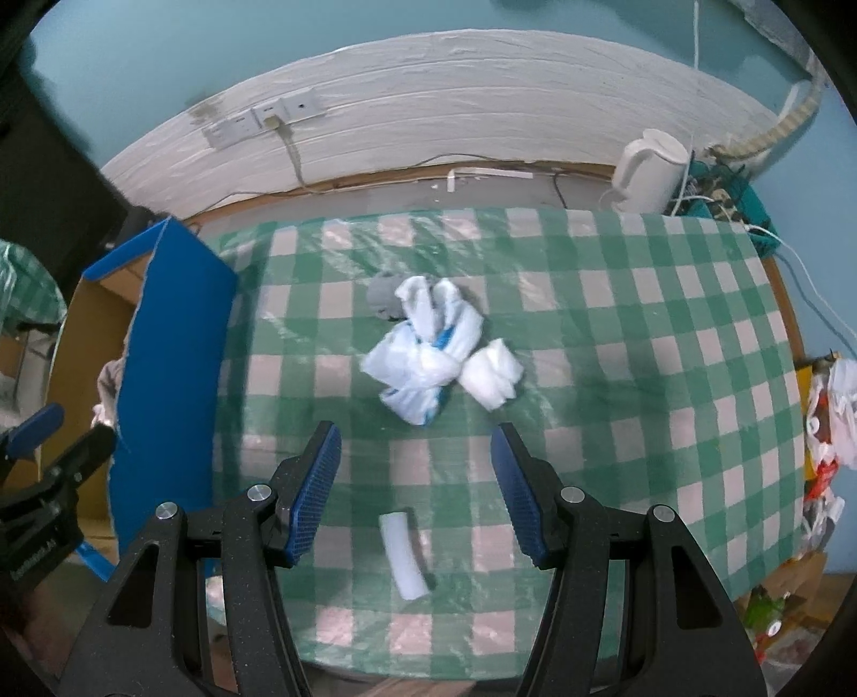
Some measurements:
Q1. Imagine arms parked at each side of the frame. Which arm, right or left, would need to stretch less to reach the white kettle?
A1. right

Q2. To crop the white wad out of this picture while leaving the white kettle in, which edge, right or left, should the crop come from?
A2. left

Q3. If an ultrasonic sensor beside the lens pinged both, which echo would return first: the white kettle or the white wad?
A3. the white wad

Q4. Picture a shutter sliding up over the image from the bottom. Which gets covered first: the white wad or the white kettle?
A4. the white wad

